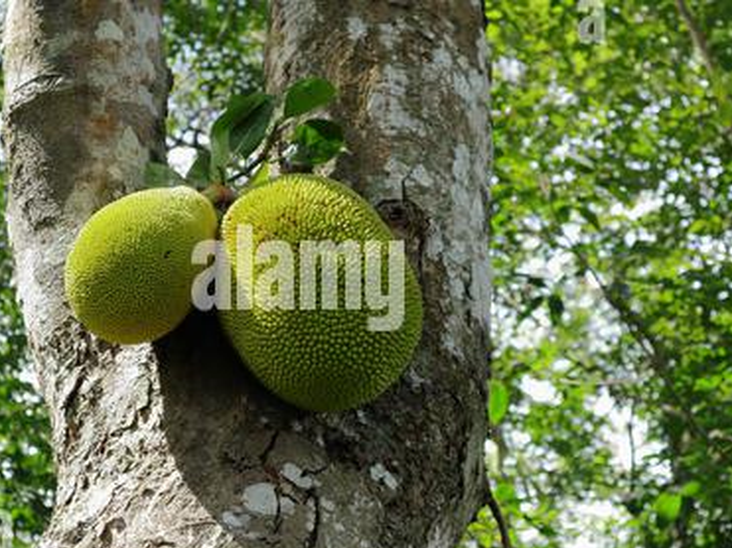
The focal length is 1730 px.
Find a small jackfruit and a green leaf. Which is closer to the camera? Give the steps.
Small jackfruit: pixel (316, 332), depth ≈ 204.0 cm
Green leaf: pixel (231, 125), depth ≈ 232.1 cm
Depths: 204.0 < 232.1
Closer: small jackfruit
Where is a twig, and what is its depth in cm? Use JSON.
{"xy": [502, 525], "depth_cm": 253.3}
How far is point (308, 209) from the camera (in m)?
2.092
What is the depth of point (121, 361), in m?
2.187
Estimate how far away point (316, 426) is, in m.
2.049
